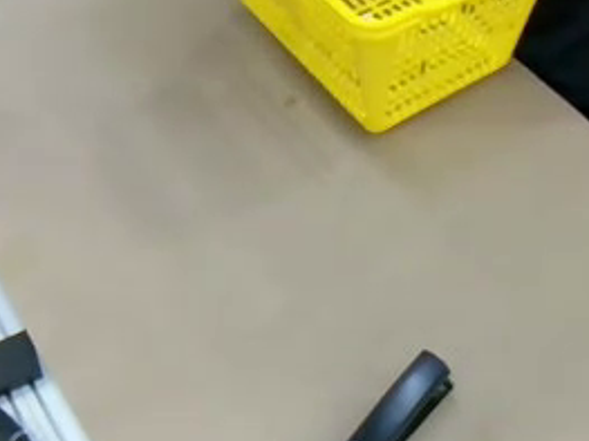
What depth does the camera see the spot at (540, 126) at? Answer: 82.7 cm
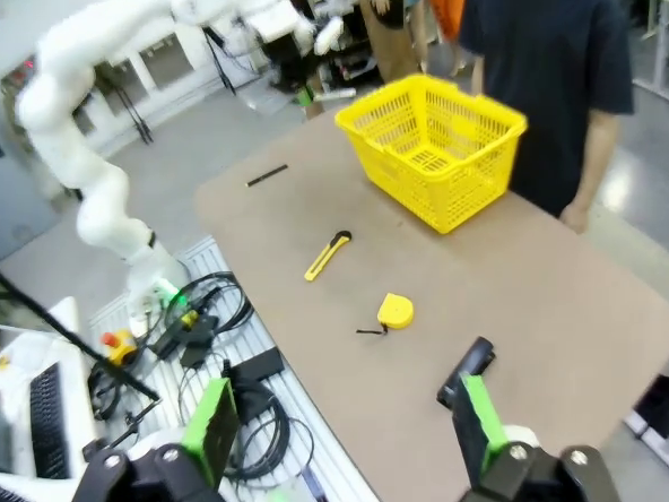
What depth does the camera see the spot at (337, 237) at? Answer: 88.4 cm
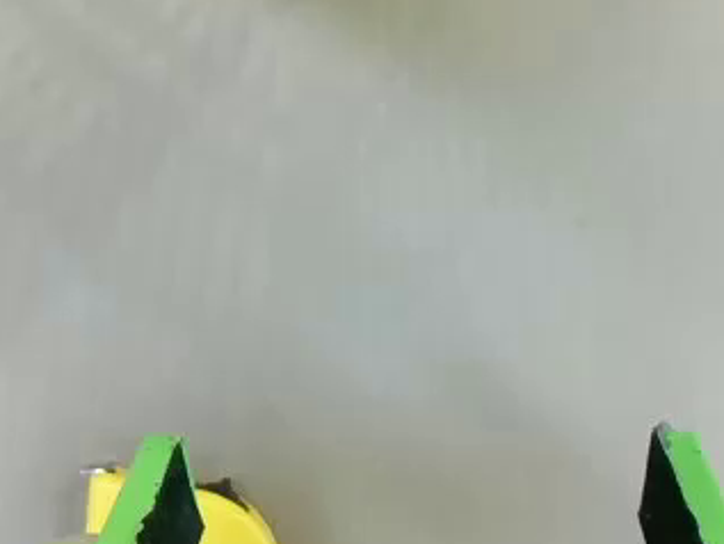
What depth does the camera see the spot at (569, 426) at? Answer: 25.8 cm
